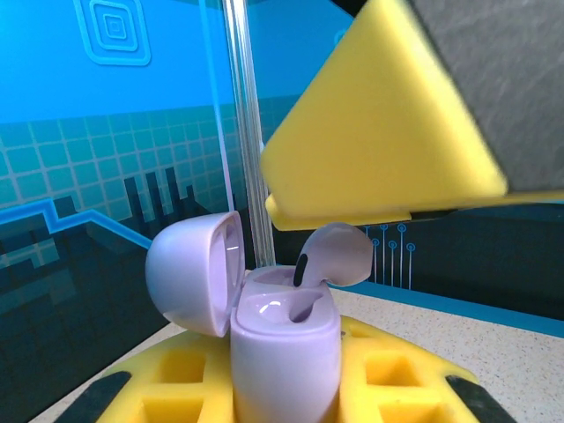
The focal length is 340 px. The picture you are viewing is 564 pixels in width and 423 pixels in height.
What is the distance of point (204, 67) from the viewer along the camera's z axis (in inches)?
27.59

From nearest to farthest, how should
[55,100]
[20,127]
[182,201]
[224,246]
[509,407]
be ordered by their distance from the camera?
[224,246]
[509,407]
[20,127]
[55,100]
[182,201]

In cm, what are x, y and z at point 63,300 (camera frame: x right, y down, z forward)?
(-32.8, 13.5, 50.9)

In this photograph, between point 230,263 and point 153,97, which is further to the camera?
point 153,97

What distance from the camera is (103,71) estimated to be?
21.04 inches

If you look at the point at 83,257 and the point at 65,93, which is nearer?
the point at 65,93

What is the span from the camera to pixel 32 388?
0.483 meters

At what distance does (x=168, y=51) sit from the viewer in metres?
0.628

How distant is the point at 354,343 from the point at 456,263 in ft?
2.180

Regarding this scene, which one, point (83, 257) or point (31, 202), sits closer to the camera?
point (31, 202)

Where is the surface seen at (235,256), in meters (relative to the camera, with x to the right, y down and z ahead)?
(-0.011, 0.010, 0.079)

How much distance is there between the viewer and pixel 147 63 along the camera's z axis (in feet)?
1.953

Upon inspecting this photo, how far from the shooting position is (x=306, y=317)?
69mm

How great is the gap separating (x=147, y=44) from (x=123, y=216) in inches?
11.86

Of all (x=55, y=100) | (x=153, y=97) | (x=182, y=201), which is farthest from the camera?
(x=182, y=201)

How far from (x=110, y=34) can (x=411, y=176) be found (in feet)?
2.073

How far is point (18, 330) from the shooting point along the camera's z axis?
465mm

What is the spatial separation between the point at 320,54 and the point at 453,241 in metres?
0.444

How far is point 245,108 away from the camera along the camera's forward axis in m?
0.773

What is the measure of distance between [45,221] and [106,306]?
0.560ft

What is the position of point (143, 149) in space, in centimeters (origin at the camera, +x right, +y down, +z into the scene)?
(-24.5, -10.9, 60.3)

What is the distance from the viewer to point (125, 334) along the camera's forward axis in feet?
1.966
